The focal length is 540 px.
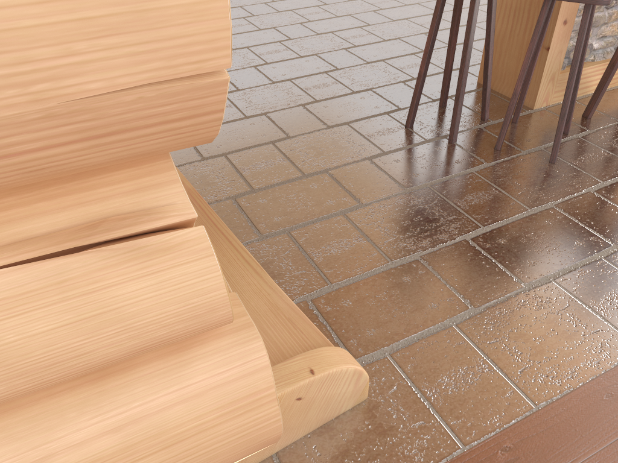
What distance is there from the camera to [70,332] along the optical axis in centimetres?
66

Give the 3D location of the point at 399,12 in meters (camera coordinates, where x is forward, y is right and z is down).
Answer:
(5.30, 0.90, -2.17)

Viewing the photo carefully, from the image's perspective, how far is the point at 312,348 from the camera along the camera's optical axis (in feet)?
5.54

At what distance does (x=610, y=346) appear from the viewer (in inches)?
76.1

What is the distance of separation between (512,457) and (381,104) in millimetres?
2514

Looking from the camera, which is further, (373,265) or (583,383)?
(373,265)

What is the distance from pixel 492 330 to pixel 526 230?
2.26 ft

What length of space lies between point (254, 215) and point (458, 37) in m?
3.06

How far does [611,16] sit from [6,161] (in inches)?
154

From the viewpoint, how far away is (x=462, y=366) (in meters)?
1.87

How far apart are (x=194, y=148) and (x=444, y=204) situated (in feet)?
4.84

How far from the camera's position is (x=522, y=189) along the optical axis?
2753 millimetres

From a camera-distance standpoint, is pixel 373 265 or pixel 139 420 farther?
pixel 373 265

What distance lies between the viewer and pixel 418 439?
165cm

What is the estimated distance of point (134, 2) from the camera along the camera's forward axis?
0.45 metres

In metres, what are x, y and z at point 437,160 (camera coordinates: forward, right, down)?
(3.00, 0.72, -0.40)

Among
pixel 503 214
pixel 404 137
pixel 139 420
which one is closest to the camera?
pixel 139 420

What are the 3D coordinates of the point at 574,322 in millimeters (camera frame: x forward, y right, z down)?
(2023, 1005, 346)

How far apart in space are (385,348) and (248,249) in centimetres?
79

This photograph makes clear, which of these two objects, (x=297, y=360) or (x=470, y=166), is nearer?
(x=297, y=360)

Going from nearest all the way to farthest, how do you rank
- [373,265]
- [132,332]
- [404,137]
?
[132,332] → [373,265] → [404,137]

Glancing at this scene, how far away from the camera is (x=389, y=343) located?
1954mm

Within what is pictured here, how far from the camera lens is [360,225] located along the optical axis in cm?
252
